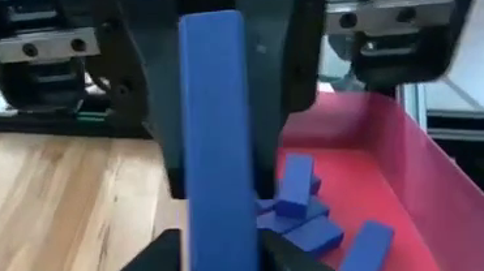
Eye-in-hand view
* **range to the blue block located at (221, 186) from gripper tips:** 2.7 cm
